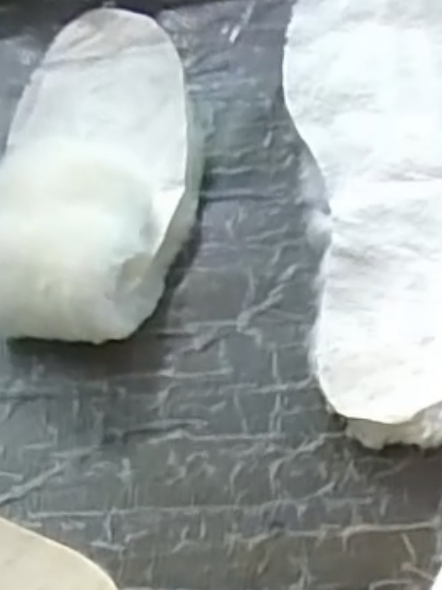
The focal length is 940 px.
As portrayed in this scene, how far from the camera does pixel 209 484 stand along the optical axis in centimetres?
41.2

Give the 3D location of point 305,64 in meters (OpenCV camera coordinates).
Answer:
(0.042, -0.114, 0.492)

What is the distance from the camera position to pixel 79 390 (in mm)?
435

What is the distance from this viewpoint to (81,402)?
43.3cm

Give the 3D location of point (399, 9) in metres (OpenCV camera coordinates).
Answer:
(0.092, -0.146, 0.510)

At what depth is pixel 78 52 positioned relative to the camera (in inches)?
19.74

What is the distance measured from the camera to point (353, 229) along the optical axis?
1.469 feet

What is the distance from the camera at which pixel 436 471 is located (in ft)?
1.349

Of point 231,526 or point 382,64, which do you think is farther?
point 382,64

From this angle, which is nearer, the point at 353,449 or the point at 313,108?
the point at 353,449

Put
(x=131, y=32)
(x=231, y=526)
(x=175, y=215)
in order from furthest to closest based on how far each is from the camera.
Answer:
(x=131, y=32) → (x=175, y=215) → (x=231, y=526)

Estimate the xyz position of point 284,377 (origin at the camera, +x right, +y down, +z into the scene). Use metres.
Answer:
(0.030, 0.038, 0.435)

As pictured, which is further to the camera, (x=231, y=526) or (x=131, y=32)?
(x=131, y=32)

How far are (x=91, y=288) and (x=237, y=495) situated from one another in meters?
0.110

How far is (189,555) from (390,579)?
8.7cm

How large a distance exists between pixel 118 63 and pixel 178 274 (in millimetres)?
119

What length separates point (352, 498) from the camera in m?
0.404

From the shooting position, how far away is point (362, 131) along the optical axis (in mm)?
474

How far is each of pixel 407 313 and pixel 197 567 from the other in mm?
149

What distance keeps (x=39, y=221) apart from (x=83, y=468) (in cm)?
11.1

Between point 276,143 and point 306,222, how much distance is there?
5.4cm

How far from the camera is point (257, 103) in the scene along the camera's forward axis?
505 millimetres

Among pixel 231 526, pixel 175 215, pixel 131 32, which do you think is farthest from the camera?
pixel 131 32
